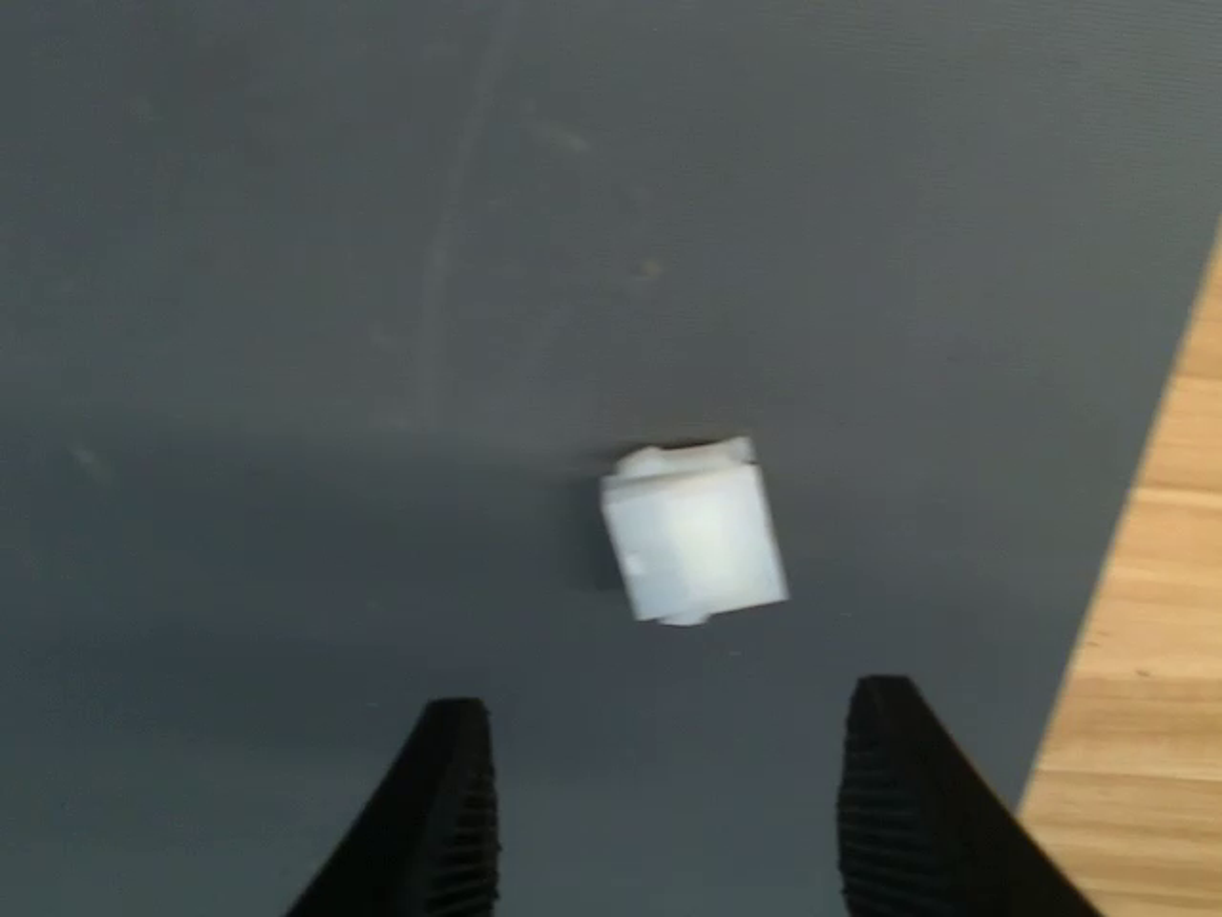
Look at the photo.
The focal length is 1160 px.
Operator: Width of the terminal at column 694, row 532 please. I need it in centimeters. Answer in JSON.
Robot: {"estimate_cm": 2.5}
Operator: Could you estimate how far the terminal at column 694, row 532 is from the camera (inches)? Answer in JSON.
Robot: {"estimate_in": 7.0}
